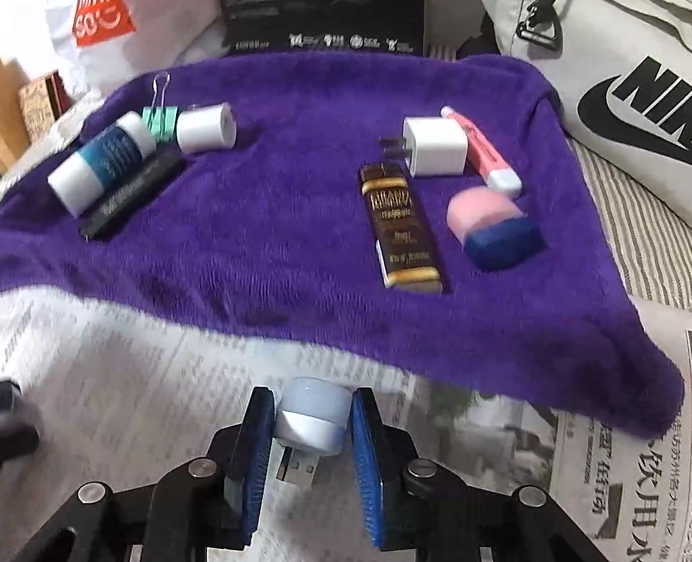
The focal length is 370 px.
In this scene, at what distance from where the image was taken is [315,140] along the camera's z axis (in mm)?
217

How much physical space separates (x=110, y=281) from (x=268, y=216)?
8.3 cm

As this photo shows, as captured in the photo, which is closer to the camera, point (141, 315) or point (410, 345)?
point (410, 345)

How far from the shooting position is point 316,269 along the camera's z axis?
0.515 ft

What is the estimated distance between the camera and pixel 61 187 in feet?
0.560

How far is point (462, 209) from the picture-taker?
0.154 m

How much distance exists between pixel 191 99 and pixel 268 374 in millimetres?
249

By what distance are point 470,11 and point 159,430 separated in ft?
1.512

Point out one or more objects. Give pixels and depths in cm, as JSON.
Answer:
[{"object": "pink pen", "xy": [484, 157], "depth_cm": 18.4}, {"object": "pale blue-white USB night light", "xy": [310, 424], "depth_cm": 10.2}, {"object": "blue label", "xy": [103, 163], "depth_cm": 18.7}, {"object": "green binder clip", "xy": [160, 121], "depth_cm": 23.0}, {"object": "white cylinder", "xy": [207, 127], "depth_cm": 19.9}, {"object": "white charger", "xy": [437, 145], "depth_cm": 17.3}]

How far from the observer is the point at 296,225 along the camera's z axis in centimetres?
17.3

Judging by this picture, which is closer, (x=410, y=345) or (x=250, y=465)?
(x=250, y=465)

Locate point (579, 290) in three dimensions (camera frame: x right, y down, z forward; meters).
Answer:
(0.090, 0.002, 0.119)

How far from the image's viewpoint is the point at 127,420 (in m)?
0.122

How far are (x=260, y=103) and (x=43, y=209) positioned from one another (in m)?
0.178

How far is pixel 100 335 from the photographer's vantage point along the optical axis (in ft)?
0.482

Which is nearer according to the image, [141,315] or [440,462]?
[440,462]

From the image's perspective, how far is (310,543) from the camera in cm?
9.7

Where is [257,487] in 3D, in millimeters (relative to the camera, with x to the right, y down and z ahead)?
(-21, 50, 76)
